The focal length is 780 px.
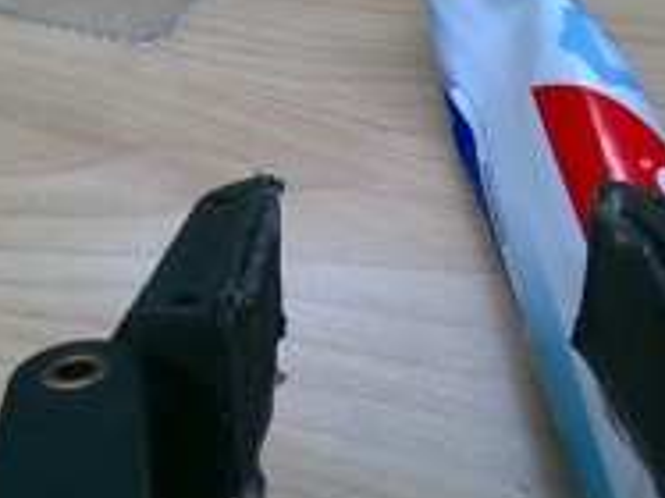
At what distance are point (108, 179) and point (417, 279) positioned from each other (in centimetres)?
8.7

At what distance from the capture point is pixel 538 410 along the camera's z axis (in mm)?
159

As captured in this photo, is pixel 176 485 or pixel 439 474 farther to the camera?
pixel 439 474

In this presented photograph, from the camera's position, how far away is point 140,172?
20.6cm

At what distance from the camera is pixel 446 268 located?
0.591 feet

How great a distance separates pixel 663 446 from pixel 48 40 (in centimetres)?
21.9

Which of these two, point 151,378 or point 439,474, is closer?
point 151,378

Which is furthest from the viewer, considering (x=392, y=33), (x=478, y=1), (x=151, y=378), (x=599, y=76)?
(x=392, y=33)

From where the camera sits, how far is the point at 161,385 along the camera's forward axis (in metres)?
0.07

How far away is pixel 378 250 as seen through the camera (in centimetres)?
18.5

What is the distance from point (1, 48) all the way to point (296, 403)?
0.504ft

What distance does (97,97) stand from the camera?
224 millimetres

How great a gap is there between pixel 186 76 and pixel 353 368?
0.10m

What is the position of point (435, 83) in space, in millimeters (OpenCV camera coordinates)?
(29, -46, 213)

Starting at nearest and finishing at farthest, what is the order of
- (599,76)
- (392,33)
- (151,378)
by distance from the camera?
(151,378) → (599,76) → (392,33)

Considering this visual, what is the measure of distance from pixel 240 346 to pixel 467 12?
0.429 feet

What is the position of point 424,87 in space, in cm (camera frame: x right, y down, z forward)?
(2.6, -4.5, 21.3)

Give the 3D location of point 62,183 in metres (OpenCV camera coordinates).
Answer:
(-0.071, -0.018, 0.207)

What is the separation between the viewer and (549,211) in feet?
0.50

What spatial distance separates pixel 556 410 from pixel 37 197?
0.14 m

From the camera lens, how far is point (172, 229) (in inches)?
7.66

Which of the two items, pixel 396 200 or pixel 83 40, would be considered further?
pixel 83 40

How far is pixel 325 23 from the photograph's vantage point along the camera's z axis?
0.23m
